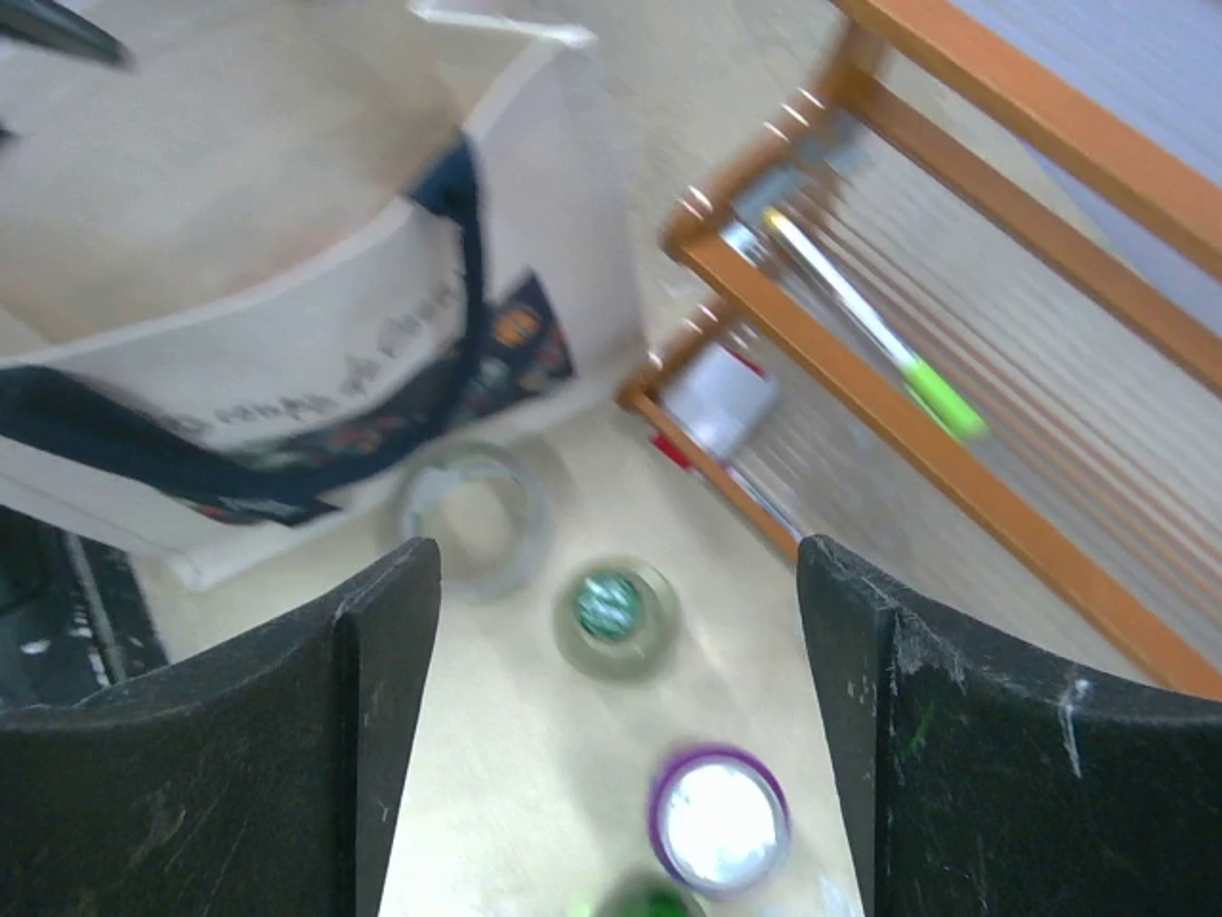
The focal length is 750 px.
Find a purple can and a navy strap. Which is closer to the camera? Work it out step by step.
Purple can: pixel (718, 812), depth ≈ 33.5 cm
Navy strap: pixel (52, 411), depth ≈ 27.8 cm
Depths: 27.8 < 33.5
Closer to the camera: navy strap
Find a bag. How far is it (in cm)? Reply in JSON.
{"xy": [205, 438], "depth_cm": 32.6}
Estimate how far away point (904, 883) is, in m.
0.09
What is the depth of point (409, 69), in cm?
38.1
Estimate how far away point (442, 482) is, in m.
0.48
